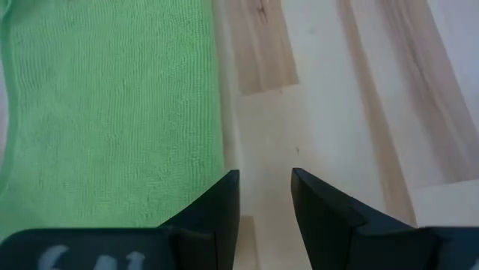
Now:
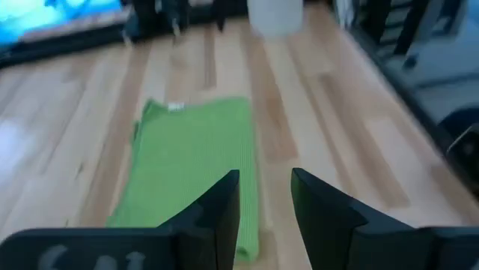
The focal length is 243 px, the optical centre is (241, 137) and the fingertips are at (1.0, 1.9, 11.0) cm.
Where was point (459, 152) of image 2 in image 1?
out of view
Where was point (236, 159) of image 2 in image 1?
[188, 86]
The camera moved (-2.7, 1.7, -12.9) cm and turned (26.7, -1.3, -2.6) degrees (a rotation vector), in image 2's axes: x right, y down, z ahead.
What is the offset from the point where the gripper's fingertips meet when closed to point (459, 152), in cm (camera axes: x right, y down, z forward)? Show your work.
Match in image 1: out of view, so can't triangulate
Estimated depth ≈ 24.1 cm
Right of the camera ≈ 22.0 cm
Down from the camera ≈ 1.5 cm
Offset = (right, down, depth) − fingertips = (22.0, 1.5, 24.1) − (1.0, 1.9, 11.0) = (21.0, -0.4, 13.1) cm
Between the fingers? no
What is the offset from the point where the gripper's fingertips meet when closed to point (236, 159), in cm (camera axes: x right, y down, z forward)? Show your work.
Match in image 1: (188, 86)
Lens distortion: small
Corrected for the turn = (188, 86) rotated by (-26.7, 1.3, 2.6) degrees = (193, 199)
Shift in x = 193 − 236 = -43 px
Pixels from centre = 193 − 241 = -48 px
Depth = (focal length × move right − pixels from centre × move ahead) / shift = (243 × (-2.7) − (-48) × (-12.9)) / (-43) = (-656.1 − 619.2) / (-43) = -1275.3 / (-43) = 29.7 cm
Right of the camera = (x − centre x) × depth / focal length = (236 − 241) × 29.7 / 243 = -0.6 cm
Down from the camera = (y − centre y) × depth / focal length = (159 − 137) × 29.7 / 243 = 2.7 cm
Offset = (right, down, depth) − fingertips = (-0.6, 2.7, 29.7) − (1.0, 1.9, 11.0) = (-1.6, 0.8, 18.7) cm
Between the fingers? no
